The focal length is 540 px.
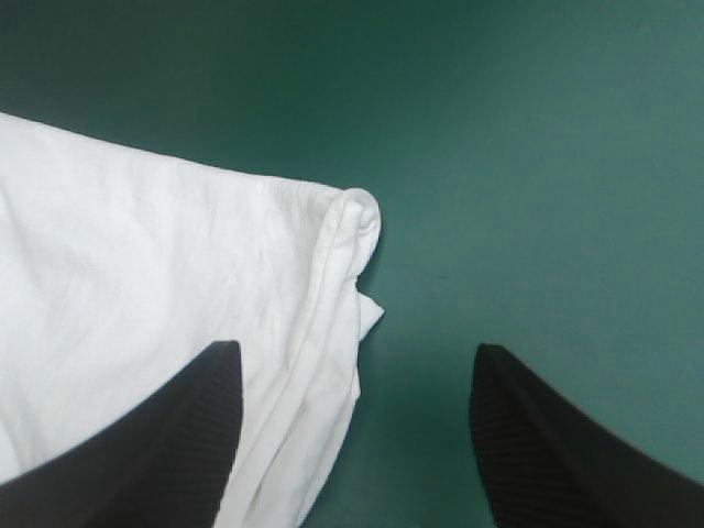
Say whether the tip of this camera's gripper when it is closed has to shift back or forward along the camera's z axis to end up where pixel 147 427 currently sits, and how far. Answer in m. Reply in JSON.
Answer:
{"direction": "back", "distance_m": 0.040}

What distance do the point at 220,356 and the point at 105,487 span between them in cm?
4.2

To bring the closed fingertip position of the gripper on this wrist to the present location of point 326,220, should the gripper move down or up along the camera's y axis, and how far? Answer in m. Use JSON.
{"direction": "up", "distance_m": 0.040}

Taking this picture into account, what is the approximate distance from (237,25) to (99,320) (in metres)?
0.162

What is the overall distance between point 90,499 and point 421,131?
21.9cm

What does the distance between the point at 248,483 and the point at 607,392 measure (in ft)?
0.483

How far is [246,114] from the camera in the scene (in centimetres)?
27.2

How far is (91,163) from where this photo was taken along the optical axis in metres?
0.277

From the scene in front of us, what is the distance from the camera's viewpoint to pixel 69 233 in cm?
26.7

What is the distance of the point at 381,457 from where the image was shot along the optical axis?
23.0 centimetres

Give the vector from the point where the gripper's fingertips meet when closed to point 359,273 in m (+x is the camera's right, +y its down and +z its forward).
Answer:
(0.002, -0.017, 0.117)

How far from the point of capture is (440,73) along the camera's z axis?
26.1cm

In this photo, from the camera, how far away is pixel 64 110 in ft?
0.944

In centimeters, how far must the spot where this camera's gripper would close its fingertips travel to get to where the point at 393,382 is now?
11.8

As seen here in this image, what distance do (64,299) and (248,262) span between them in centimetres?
9.0

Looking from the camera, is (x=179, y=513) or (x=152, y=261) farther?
(x=152, y=261)

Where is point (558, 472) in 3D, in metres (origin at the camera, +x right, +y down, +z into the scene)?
(0.029, 0.033, 0.076)

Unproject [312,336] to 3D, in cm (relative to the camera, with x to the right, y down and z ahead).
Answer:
(-1.6, 4.0, 22.4)

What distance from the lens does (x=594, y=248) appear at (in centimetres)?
23.4

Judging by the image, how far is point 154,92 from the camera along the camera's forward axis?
0.924 feet

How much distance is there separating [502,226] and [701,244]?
0.080 m

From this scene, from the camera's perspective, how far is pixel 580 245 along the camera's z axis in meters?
0.235

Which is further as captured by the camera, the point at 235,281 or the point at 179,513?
the point at 235,281

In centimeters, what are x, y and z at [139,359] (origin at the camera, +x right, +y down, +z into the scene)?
(-9.7, 5.6, 25.1)
